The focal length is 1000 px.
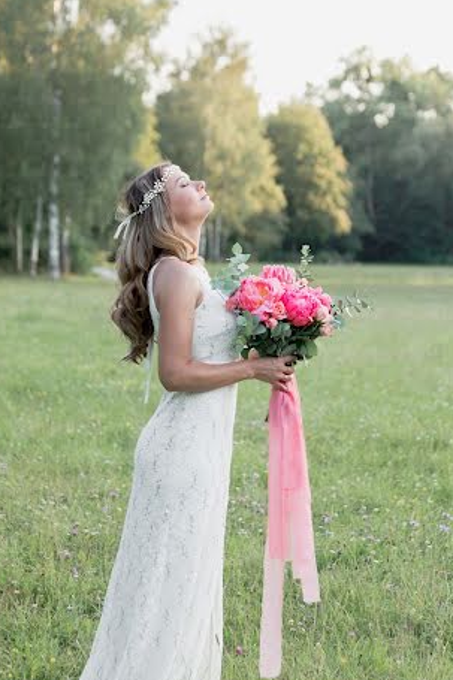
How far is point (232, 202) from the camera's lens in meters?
66.5

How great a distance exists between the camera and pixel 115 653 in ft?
14.0

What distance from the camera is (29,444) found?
32.7ft

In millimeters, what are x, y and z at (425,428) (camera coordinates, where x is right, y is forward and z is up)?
(2259, 11396, -1003)

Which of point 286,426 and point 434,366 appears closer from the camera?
point 286,426

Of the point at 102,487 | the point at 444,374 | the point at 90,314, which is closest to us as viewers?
the point at 102,487

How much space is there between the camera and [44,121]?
41112mm

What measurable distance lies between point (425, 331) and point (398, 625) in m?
18.7

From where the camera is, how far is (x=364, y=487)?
8.58 metres

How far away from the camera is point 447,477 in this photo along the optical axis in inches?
355

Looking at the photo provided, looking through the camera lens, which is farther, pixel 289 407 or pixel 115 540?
pixel 115 540

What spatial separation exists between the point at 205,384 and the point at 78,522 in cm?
361

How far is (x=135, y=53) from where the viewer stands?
41614 mm

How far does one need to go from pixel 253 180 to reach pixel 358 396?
5408 centimetres

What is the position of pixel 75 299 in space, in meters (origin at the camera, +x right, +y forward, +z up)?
(-4.58, 30.30, 1.22)

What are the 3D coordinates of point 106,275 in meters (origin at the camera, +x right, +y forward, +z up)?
(-6.44, 53.89, 3.46)

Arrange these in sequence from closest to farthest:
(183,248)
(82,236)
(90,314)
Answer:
(183,248) → (90,314) → (82,236)

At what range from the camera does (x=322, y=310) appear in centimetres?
417

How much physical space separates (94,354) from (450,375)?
592cm

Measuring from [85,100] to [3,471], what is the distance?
3420 cm

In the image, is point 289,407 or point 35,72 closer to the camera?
point 289,407

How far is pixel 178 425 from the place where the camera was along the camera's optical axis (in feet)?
13.8

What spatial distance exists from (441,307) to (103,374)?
65.3 ft
